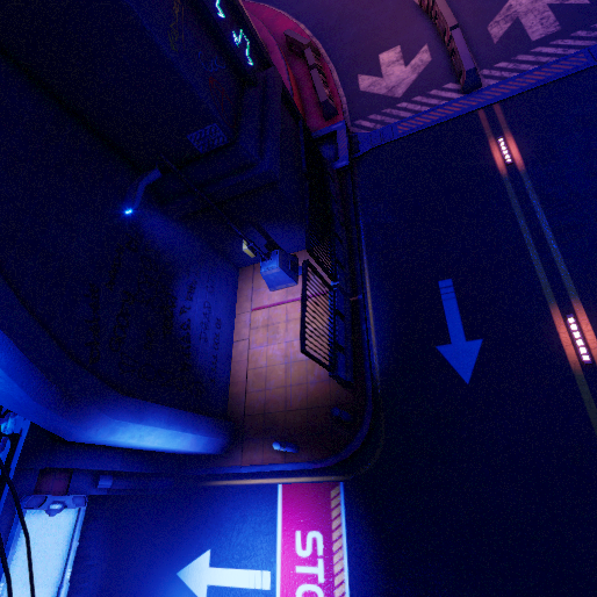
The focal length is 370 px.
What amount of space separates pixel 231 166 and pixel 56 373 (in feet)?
20.4

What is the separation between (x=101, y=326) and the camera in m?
8.38

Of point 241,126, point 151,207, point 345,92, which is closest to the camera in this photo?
point 241,126

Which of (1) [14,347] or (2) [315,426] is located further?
(2) [315,426]

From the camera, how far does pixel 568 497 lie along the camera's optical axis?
24.0 feet

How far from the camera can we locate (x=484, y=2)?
1440 cm

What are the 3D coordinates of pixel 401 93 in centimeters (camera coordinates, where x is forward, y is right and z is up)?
(1439, 408, 811)

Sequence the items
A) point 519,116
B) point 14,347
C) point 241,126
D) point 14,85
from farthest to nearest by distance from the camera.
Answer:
1. point 519,116
2. point 241,126
3. point 14,85
4. point 14,347

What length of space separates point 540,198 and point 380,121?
22.5 feet

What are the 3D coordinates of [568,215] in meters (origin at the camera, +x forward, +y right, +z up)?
(9.54, 7.16, 2.20)

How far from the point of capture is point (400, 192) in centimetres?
1238

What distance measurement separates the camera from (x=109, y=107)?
871cm

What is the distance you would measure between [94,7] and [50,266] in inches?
195

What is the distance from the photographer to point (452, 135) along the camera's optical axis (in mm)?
12377

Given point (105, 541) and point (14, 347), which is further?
point (105, 541)

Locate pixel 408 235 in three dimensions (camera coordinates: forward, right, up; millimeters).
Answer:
(11533, 3468, 1998)

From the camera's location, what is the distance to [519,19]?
43.3 ft

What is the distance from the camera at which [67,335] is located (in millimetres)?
7664

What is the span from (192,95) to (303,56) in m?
12.5

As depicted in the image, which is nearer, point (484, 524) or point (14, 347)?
point (14, 347)

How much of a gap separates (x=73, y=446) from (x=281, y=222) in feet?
26.2

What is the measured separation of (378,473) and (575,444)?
4.29m

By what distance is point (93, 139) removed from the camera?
30.3 feet
